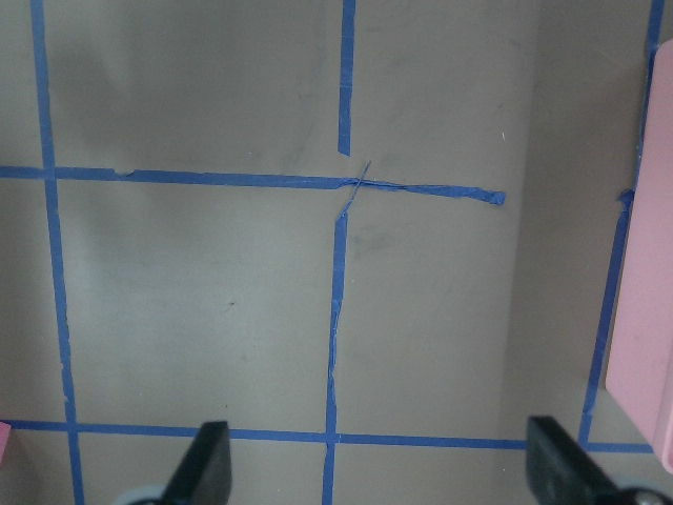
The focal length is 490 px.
Query: Guess how far point (90, 359) is from the lens.
a) 445 mm
b) 100 mm
c) 211 mm
Result: a)
Query: Checking: how far is point (168, 158) from point (595, 190)?
a) 510 mm
b) 353 mm
Result: b)
Query: What depth would a depth sensor at the camera report for point (595, 190)?
a) 754 mm
b) 403 mm
Result: b)
Query: Distance from point (90, 359) to point (567, 52)?
a) 1020 mm
b) 481 mm
Result: b)
Query: Give me the range from the camera to point (495, 227).
a) 412 mm
b) 891 mm
c) 4173 mm
d) 1928 mm
Result: a)
Query: Quick check: how far is point (20, 78) from point (251, 194)?
a) 43 mm
b) 94 mm
c) 203 mm
Result: c)
